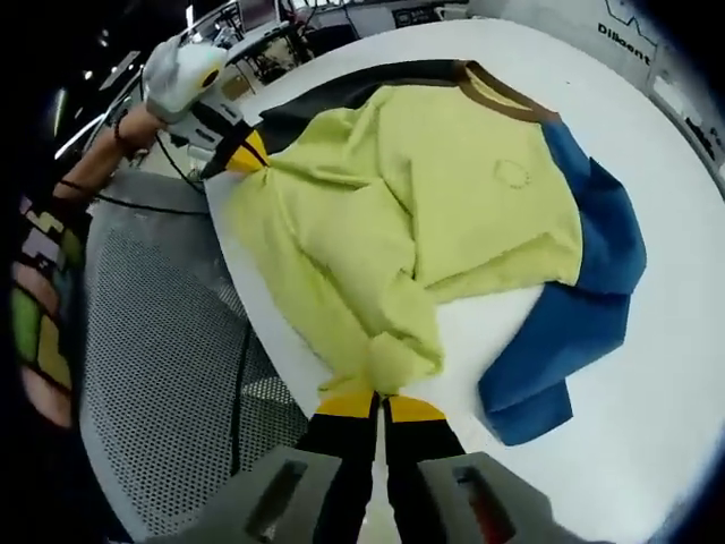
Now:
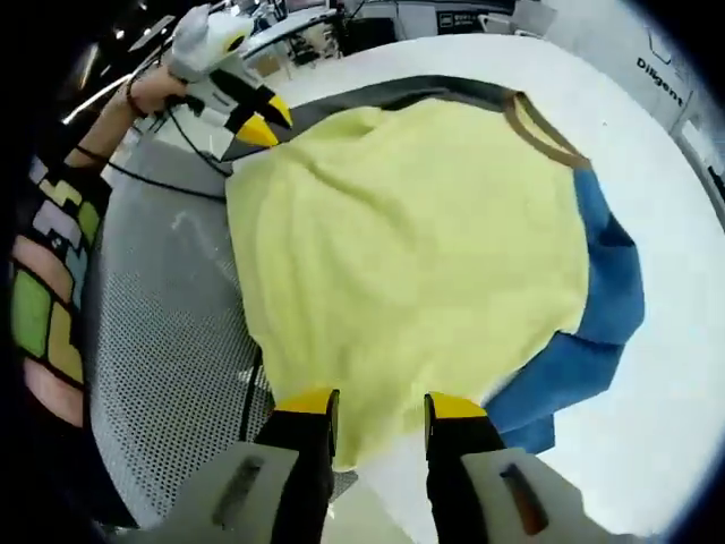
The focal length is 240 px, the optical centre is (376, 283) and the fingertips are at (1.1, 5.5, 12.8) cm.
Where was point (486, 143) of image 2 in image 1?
[450, 116]
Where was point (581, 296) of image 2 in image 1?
[577, 243]
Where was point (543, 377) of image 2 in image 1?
[547, 336]
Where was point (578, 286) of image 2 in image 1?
[572, 234]
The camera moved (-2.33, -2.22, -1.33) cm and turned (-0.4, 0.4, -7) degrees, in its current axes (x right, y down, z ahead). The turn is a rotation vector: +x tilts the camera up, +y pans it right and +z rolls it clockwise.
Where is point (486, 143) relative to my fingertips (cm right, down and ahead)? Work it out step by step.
Match in image 1: (450, 116)
Lens distortion: too large to triangulate
Estimated depth ~ 21.2 cm
Right of the camera ~ 12.2 cm
Down from the camera ~ -15.5 cm
Offset = (right, down, depth) - fingertips = (12.2, -15.5, 21.2) - (1.1, 5.5, 12.8) = (11.1, -21.0, 8.4) cm
Between the fingers? no
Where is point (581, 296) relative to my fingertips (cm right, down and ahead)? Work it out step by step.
Match in image 1: (577, 243)
Lens distortion: too large to triangulate
Estimated depth ~ 15.1 cm
Right of the camera ~ 17.8 cm
Down from the camera ~ 1.1 cm
Offset = (right, down, depth) - fingertips = (17.8, 1.1, 15.1) - (1.1, 5.5, 12.8) = (16.7, -4.4, 2.3) cm
Between the fingers? no
